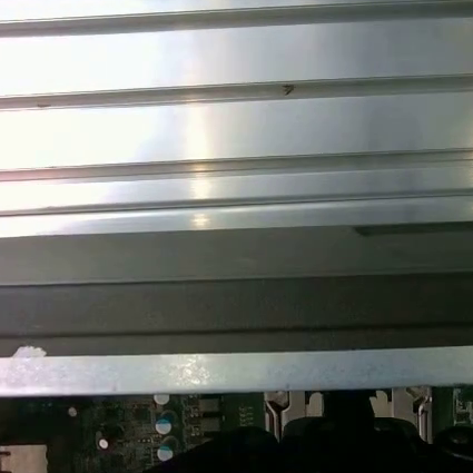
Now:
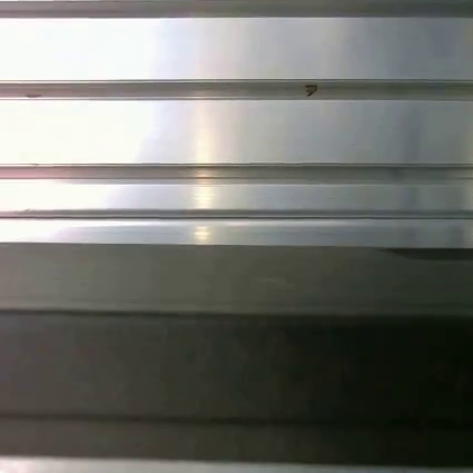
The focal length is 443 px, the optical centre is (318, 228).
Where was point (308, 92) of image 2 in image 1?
[286, 92]
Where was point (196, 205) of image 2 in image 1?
[193, 196]
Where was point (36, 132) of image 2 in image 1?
[50, 139]
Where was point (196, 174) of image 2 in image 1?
[192, 168]
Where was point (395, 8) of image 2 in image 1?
[359, 13]
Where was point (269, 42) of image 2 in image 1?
[249, 49]
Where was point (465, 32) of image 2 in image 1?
[422, 32]
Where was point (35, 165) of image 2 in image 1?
[52, 168]
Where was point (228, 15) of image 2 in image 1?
[212, 26]
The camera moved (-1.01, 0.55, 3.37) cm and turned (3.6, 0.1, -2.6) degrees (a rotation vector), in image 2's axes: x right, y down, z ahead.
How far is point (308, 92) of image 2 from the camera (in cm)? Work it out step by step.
Same point in image 1: (286, 92)
Lens distortion: small
Corrected for the turn = (286, 92) rotated by (-3.6, -0.1, 2.6) degrees = (291, 121)
Disparity in y = 121 - 92 = 29 px
Pixels from centre = 121 - 228 = -107 px
Depth = (focal length * move down - pixels from centre * move ahead) / disparity = (443 * 0.55 - (-107) * 3.37) / 29 = (243.65 - (-360.59)) / 29 = 604.24 / 29 = 20.8 cm
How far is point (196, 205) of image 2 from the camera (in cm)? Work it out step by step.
Same point in image 1: (193, 196)
Lens distortion: small
Corrected for the turn = (193, 196) rotated by (-3.6, -0.1, 2.6) degrees = (193, 218)
Disparity in y = 218 - 205 = 13 px
Pixels from centre = 218 - 228 = -10 px
Depth = (focal length * move down - pixels from centre * move ahead) / disparity = (443 * 0.55 - (-10) * 3.37) / 13 = (243.65 - (-33.7)) / 13 = 277.35 / 13 = 21.3 cm
